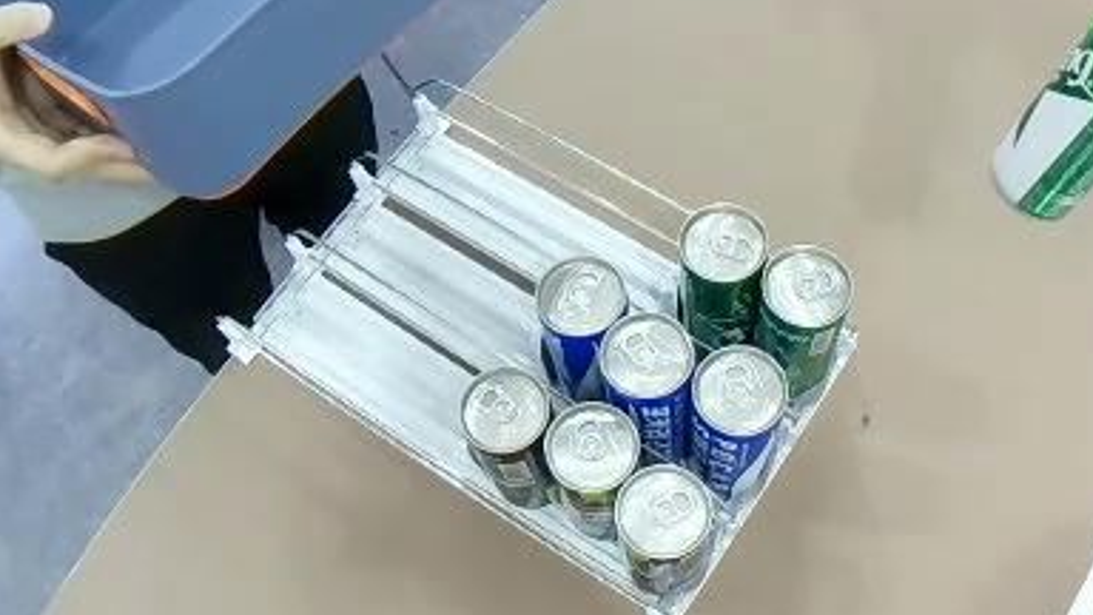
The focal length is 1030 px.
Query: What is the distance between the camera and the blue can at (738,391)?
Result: 54.5 centimeters.
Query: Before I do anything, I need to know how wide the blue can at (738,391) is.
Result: 4.4 centimeters.
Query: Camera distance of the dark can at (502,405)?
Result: 56.1 centimeters.
